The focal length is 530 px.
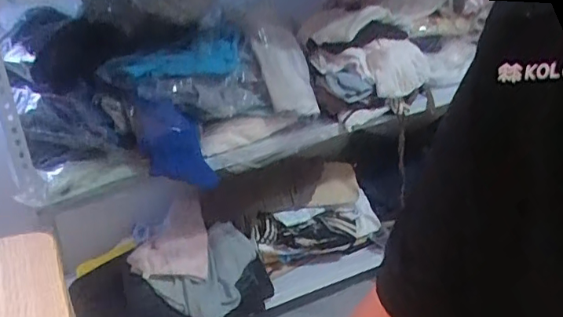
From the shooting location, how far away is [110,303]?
121.3cm

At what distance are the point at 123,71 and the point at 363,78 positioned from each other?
0.572 metres

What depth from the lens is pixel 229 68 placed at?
1171mm

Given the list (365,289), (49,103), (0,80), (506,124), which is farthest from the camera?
(365,289)

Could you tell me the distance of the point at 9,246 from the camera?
2.051 ft

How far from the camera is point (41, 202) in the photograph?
3.254 feet

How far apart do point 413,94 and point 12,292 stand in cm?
105.8

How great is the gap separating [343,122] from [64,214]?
0.655 m

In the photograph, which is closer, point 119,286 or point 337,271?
point 119,286

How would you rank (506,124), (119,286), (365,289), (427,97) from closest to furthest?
(506,124) < (119,286) < (427,97) < (365,289)

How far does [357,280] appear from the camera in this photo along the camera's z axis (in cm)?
153.0

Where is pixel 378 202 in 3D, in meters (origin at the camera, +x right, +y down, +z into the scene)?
(0.296, 0.135, 1.616)

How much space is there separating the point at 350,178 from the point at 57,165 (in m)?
0.845

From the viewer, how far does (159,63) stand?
1.071 meters

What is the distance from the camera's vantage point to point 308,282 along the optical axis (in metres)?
1.468

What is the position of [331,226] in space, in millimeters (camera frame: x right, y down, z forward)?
(142, 192, 1505)

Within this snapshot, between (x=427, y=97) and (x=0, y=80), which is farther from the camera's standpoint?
(x=427, y=97)

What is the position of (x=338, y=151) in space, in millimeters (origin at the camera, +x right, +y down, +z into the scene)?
(175, -23, 1622)

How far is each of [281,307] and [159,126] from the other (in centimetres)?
68.7

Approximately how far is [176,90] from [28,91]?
29.3 cm

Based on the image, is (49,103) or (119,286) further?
(119,286)

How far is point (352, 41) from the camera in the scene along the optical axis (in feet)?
4.343

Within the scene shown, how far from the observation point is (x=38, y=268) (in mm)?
576
